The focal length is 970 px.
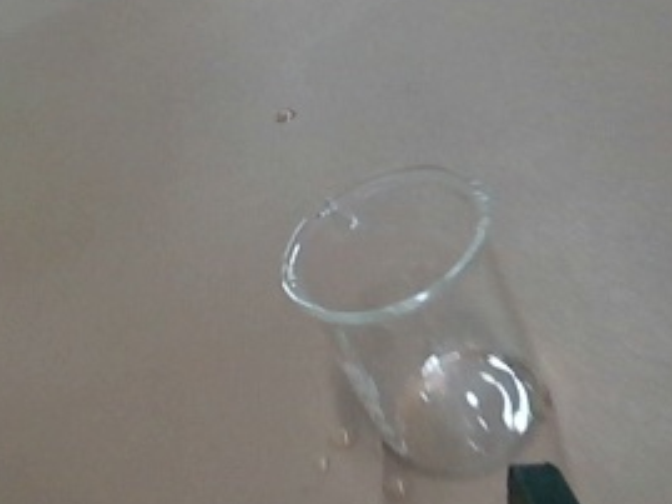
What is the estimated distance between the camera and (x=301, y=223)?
1.127ft

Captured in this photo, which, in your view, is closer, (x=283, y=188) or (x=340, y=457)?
(x=340, y=457)

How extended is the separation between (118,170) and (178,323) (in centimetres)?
11.9

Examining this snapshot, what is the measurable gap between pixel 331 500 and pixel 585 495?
63 millimetres

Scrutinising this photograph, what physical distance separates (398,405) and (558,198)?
0.279 feet

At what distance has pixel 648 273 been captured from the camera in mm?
268

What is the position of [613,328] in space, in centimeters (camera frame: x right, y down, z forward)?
(7.2, 1.9, 25.9)

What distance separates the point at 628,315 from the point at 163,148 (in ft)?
0.76

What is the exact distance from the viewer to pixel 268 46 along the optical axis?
17.99 inches

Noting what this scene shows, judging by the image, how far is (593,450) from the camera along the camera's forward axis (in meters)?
0.24

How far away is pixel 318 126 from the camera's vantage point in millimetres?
387

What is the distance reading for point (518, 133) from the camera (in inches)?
13.12

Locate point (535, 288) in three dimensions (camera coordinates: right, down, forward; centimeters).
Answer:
(5.6, 1.0, 28.0)

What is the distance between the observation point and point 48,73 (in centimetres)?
54.2

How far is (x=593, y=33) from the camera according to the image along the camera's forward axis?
1.181ft

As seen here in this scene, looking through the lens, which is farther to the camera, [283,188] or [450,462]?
[283,188]

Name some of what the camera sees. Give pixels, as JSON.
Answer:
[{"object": "beaker", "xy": [410, 323]}]

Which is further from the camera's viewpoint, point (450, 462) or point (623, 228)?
point (623, 228)
